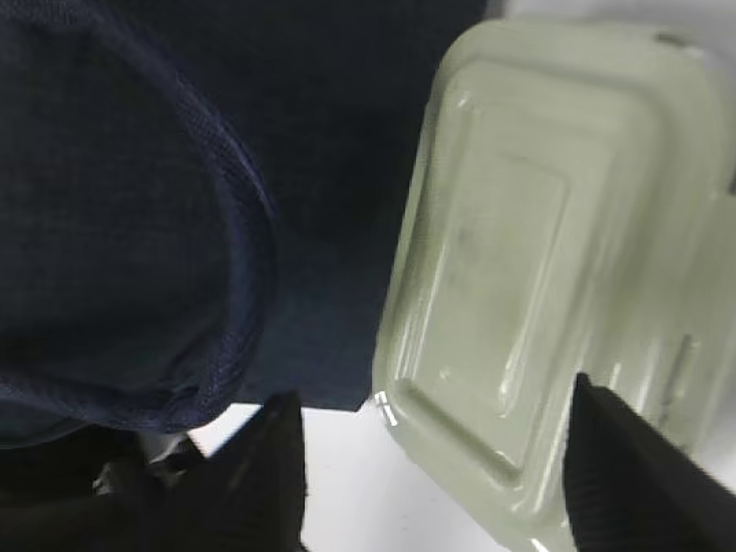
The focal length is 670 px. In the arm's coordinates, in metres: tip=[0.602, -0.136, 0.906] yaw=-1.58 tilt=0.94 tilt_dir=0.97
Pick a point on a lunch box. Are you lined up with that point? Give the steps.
Lunch box: pixel (549, 256)
Where the gripper would land if it went straight down: (720, 381)
Gap right in the picture ≈ -0.015 m
Gap up in the picture ≈ 0.035 m
Picture right, in the arm's axes = (cos(yaw), sin(yaw)) = (cos(-1.58), sin(-1.58)) = (-0.009, -1.000)
Picture up, in the arm's axes = (-sin(yaw), cos(yaw)) = (1.000, -0.009)
Move = gap right × picture right + gap up × picture up = -0.015 × (-0.009, -1.000) + 0.035 × (1.000, -0.009) = (0.035, 0.015) m
New position = tip + move = (0.602, -0.136) + (0.035, 0.015) = (0.637, -0.121) m
Distance to move = √(0.035² + 0.015²) = 0.038 m
Lined up (within 0.02 m)? 0.038 ≥ 0.02, so no
